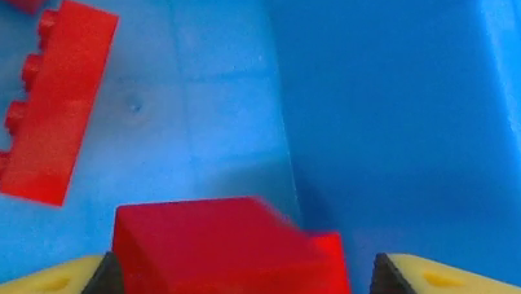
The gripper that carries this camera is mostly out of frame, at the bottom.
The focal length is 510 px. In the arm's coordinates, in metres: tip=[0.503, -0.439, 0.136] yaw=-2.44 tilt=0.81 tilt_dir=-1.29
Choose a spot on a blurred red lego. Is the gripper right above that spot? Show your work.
Blurred red lego: pixel (225, 292)
Going straight down, the gripper lands at: (247, 280)
Offset right in the image ~ -0.004 m
Offset up in the image ~ -0.002 m
Image right, in the arm's axes = (cos(yaw), sin(yaw)) = (cos(-2.44), sin(-2.44)) = (-0.764, -0.645)
Image up, in the arm's axes = (-sin(yaw), cos(yaw)) = (0.645, -0.764)
Move = offset right * image right + offset up * image up = -0.004 * (-0.764, -0.645) + (-0.002) * (0.645, -0.764) = (0.002, 0.004) m
Target = tip + move = (0.503, -0.439) + (0.002, 0.004) = (0.505, -0.435) m
Distance to move = sqrt(0.002**2 + 0.004**2) = 0.004 m
Lined up (within 0.02 m)? 0.004 < 0.02, so yes
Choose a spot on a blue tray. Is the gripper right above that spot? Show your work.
Blue tray: pixel (380, 40)
Going straight down, the gripper lands at: (247, 280)
Offset right in the image ~ 0.058 m
Offset up in the image ~ 0.065 m
Image right, in the arm's axes = (cos(yaw), sin(yaw)) = (cos(-2.44), sin(-2.44)) = (-0.764, -0.645)
Image up, in the arm's axes = (-sin(yaw), cos(yaw)) = (0.645, -0.764)
Move = offset right * image right + offset up * image up = 0.058 * (-0.764, -0.645) + 0.065 * (0.645, -0.764) = (-0.002, -0.087) m
Target = tip + move = (0.503, -0.439) + (-0.002, -0.087) = (0.501, -0.526) m
Distance to move = sqrt((-0.002)**2 + (-0.087)**2) = 0.087 m
Lined up (within 0.02 m)? 0.087 >= 0.02, so no
